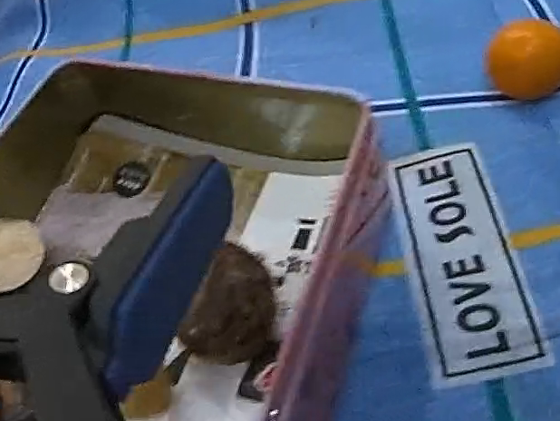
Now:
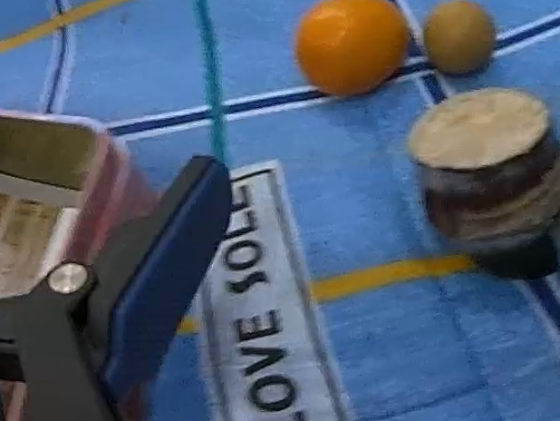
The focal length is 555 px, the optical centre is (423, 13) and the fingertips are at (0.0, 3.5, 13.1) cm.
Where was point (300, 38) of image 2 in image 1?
[491, 50]
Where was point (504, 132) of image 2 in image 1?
out of view
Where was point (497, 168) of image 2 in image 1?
out of view
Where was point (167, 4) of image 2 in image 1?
[350, 14]
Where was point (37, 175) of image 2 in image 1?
[234, 143]
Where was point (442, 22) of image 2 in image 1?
out of view
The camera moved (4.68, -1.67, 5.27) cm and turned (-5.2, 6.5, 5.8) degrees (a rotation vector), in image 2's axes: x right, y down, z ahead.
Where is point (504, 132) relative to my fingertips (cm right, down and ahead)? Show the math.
Same point in image 1: out of view, so can't triangulate
Depth ~ 13.1 cm
Right of the camera = (x - centre x) * depth / focal length = (504 - 423) * 13.1 / 555 = 1.9 cm
Down from the camera = (y - centre y) * depth / focal length = (132 - 13) * 13.1 / 555 = 2.8 cm
Offset = (right, down, depth) - fingertips = (1.9, 2.8, 13.1) - (0.0, 3.5, 13.1) = (1.9, -0.7, 0.0) cm
Would closing now pinch that exact spot? yes
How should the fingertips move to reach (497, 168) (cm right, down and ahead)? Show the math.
Same point in image 1: out of view, so can't triangulate
Depth ~ 12.4 cm
Right of the camera = (x - centre x) * depth / focal length = (497 - 423) * 12.4 / 555 = 1.7 cm
Down from the camera = (y - centre y) * depth / focal length = (168 - 13) * 12.4 / 555 = 3.5 cm
Offset = (right, down, depth) - fingertips = (1.7, 3.5, 12.4) - (0.0, 3.5, 13.1) = (1.7, 0.0, -0.7) cm
Would closing now pinch that exact spot? yes
